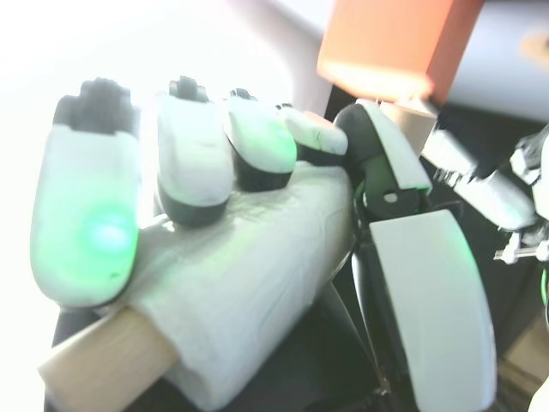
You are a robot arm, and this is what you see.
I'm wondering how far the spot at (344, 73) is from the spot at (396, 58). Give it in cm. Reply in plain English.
~4.6 centimeters
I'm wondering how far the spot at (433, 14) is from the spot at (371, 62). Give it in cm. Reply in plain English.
~5.0 centimeters
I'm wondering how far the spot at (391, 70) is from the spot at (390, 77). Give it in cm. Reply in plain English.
~0.7 centimeters
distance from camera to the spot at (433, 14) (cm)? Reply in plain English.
Close to 18.0 centimeters.
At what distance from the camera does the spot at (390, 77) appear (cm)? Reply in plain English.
20.7 centimeters from the camera.
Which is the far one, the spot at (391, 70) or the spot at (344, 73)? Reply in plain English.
That's the spot at (344, 73).
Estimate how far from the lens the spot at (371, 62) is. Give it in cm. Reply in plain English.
The spot at (371, 62) sits about 20.9 centimeters away.
